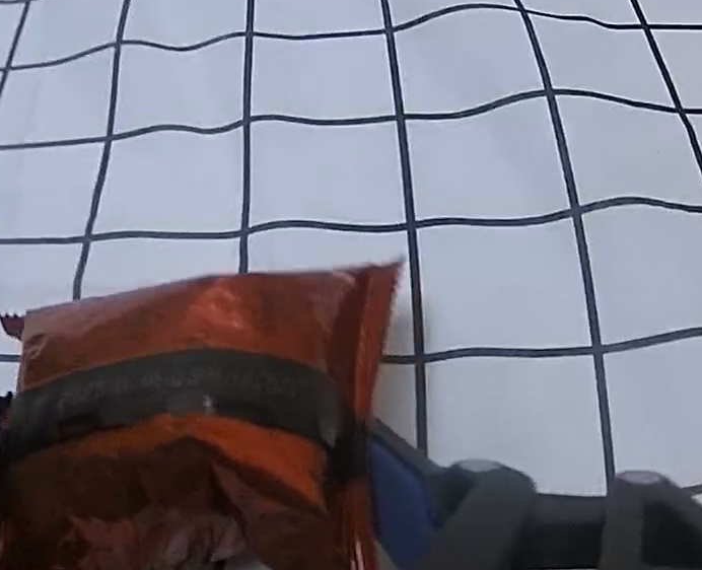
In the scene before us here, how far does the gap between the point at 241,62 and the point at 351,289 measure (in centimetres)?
12.4

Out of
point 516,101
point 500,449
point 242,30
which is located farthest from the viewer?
point 242,30

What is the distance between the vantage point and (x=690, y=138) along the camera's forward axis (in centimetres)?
21.4

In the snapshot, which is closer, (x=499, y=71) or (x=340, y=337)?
(x=340, y=337)

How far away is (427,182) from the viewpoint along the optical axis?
8.34 inches

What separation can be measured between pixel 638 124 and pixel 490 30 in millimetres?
57

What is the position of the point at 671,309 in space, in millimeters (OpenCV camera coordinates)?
(85, 7, 187)

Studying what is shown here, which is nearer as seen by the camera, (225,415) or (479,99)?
(225,415)

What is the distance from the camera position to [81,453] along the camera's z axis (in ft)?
0.390

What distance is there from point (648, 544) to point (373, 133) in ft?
0.519

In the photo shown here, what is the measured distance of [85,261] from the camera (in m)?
0.206

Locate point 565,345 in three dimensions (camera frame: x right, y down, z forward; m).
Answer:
(0.055, 0.015, 0.187)

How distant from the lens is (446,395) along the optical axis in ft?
0.602

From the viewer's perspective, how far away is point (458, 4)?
9.47 inches

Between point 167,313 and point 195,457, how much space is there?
29mm

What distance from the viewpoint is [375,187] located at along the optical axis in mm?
212

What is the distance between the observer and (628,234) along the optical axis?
19.7 cm

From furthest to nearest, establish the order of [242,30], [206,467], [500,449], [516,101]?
[242,30]
[516,101]
[500,449]
[206,467]

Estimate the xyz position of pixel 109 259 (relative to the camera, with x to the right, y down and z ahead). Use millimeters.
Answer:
(-68, -7, 206)

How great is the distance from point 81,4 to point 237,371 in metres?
0.197

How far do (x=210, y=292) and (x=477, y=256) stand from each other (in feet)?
0.289

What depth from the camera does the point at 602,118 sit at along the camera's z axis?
0.215 m

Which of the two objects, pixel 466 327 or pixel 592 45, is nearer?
pixel 466 327
